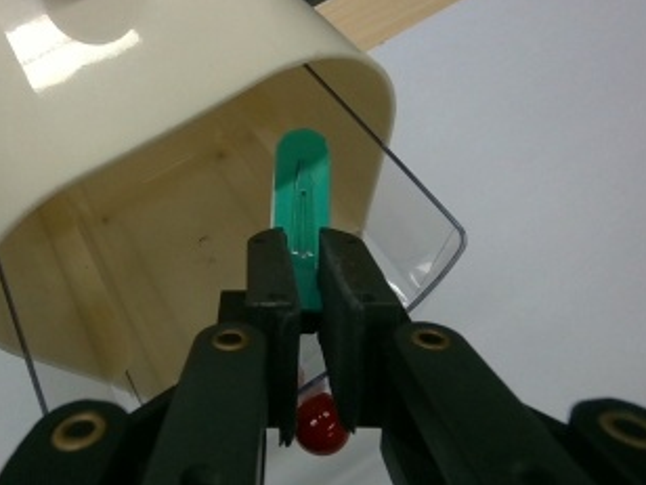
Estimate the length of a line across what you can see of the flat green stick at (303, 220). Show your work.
Actual size ≈ 1.6 cm
Opposite edges: (273, 220), (330, 220)
Size in pixels = 330 - 273 = 57 px
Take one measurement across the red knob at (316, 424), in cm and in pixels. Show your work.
Actual size ≈ 1.3 cm
Opposite edges: (306, 400), (329, 454)
Size in pixels = √((329 - 306)² + (454 - 400)²) = 59 px
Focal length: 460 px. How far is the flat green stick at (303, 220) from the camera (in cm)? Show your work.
Distance = focal length × actual size / size in pixels = 460 × 1.6 / 57 = 12.9 cm
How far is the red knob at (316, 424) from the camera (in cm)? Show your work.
Distance = focal length × actual size / size in pixels = 460 × 1.3 / 59 = 10.1 cm
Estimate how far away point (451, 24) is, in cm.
39.6
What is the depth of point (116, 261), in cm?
30.3
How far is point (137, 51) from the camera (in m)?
0.104
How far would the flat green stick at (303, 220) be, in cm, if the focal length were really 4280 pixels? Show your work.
Distance = focal length × actual size / size in pixels = 4280 × 1.6 / 57 = 120.1 cm
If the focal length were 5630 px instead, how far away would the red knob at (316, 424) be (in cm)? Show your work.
Distance = focal length × actual size / size in pixels = 5630 × 1.3 / 59 = 124.1 cm
